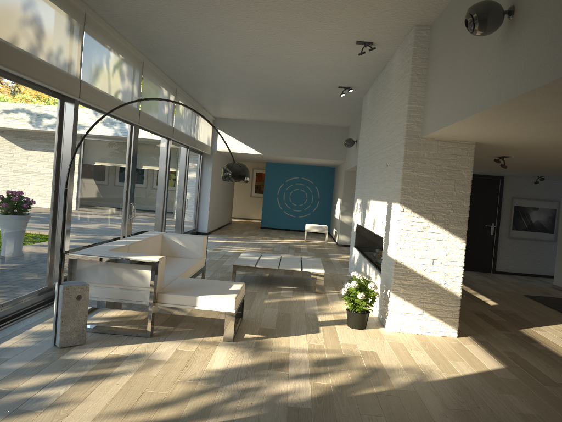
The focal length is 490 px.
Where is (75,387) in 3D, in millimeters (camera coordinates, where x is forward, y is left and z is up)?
(3030, 1280, -1137)

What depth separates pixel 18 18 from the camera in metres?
3.86

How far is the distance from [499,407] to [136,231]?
5582 millimetres

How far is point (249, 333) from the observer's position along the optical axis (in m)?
4.45

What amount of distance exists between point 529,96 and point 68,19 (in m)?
4.10

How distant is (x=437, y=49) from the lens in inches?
176

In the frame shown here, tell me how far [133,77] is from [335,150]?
6900 mm

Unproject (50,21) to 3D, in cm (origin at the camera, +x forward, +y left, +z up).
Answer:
(433, 205, 163)

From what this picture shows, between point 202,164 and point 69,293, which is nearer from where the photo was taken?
point 69,293

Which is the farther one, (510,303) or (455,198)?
(510,303)

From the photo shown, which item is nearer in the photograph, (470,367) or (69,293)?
(69,293)

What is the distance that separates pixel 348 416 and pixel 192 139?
8.19m

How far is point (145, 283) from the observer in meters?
4.16

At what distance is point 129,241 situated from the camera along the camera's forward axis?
518 cm

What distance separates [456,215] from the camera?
15.8ft

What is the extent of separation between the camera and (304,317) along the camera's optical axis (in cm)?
515

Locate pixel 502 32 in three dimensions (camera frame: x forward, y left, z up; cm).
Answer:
(299, -136, 106)

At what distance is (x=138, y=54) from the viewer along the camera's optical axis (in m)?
6.57

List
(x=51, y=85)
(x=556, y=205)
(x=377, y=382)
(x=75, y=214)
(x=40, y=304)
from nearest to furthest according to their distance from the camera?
(x=377, y=382) → (x=51, y=85) → (x=40, y=304) → (x=75, y=214) → (x=556, y=205)

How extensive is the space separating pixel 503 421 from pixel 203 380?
6.36ft

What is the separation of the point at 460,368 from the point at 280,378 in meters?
1.55

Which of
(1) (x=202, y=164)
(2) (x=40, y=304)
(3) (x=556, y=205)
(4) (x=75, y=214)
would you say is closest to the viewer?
(2) (x=40, y=304)

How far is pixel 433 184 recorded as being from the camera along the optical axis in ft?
15.8
